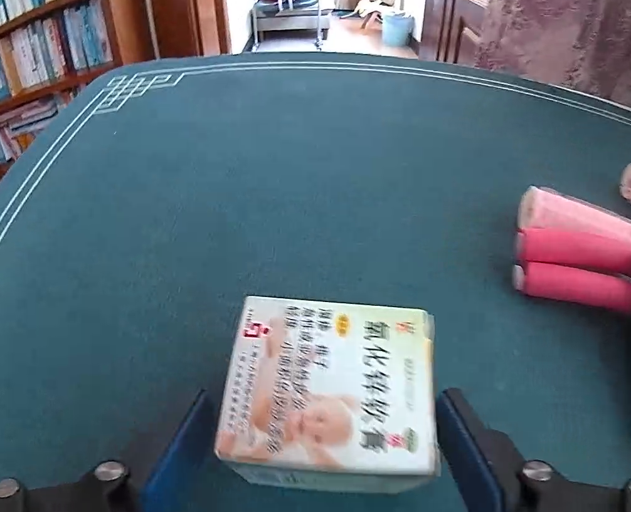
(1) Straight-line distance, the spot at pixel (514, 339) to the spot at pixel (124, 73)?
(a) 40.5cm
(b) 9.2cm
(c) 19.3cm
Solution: (a) 40.5cm
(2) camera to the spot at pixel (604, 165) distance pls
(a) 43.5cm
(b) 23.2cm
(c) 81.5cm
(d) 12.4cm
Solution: (b) 23.2cm
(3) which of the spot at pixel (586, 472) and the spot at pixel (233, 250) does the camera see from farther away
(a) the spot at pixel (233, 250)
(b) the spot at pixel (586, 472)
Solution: (a) the spot at pixel (233, 250)
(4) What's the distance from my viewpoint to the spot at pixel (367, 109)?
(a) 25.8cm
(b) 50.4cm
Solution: (a) 25.8cm
